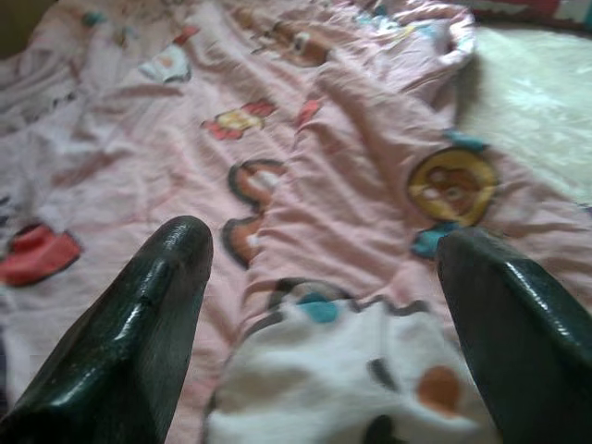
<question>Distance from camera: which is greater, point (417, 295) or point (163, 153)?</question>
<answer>Point (163, 153).</answer>
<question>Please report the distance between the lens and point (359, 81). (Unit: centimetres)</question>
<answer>About 41.4 cm.</answer>
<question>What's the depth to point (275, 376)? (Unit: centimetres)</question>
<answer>About 20.5 cm.</answer>
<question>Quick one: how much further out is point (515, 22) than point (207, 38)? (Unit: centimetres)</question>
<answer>About 32.1 cm.</answer>
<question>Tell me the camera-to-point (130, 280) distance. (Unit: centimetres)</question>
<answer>About 6.7 cm.</answer>
